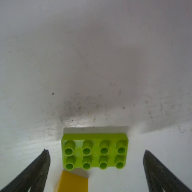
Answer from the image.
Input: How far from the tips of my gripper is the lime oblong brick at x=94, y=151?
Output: 1.0 cm
